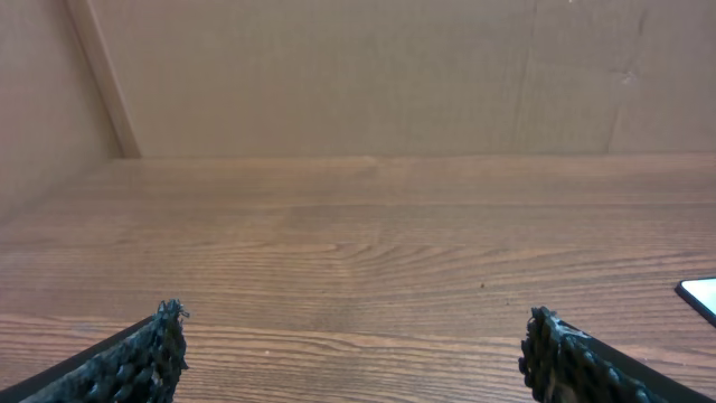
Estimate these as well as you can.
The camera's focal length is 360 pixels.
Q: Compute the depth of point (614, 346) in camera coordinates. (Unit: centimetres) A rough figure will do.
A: approx. 27cm
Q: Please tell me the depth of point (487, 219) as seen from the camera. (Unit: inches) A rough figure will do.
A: approx. 17in
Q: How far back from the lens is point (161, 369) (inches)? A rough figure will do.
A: approx. 3in
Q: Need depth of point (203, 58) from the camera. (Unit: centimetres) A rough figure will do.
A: approx. 58cm
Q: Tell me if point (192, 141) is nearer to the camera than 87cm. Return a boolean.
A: true
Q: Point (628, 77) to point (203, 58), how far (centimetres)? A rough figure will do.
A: approx. 64cm
